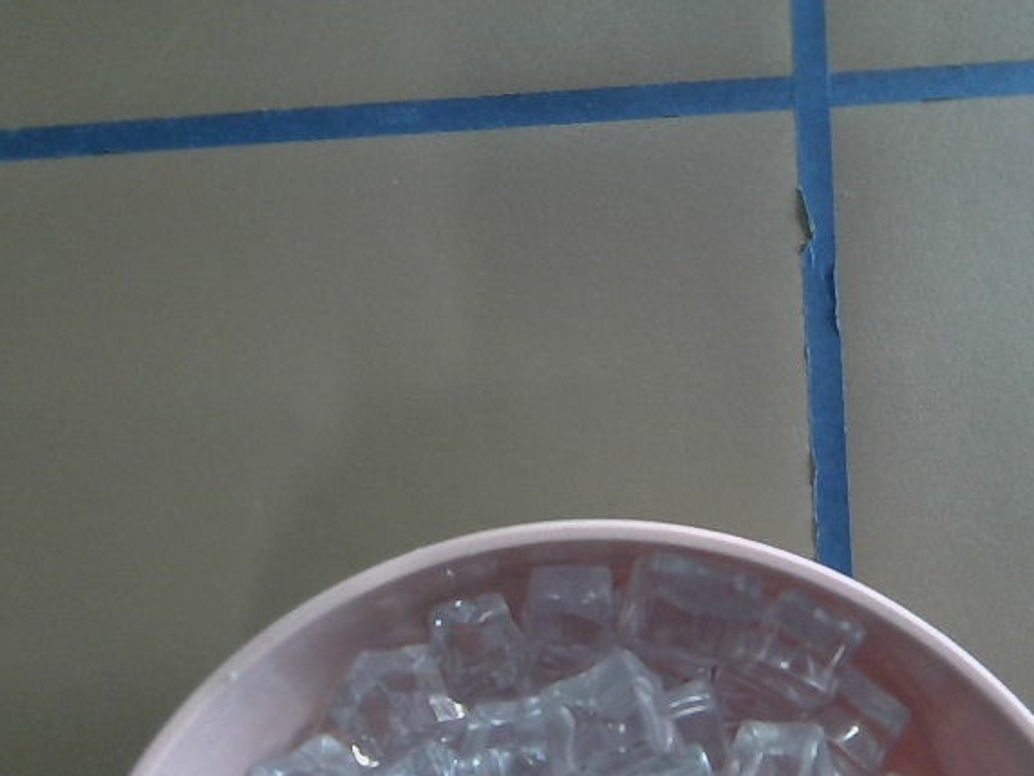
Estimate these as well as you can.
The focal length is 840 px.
State whether the pink bowl at pixel (978, 755) lies to the right or left of the ice at pixel (479, 646) as seen in the image.
right
Quick check: is the ice at pixel (479, 646) narrow enough for fingers that open to 5 cm?
yes
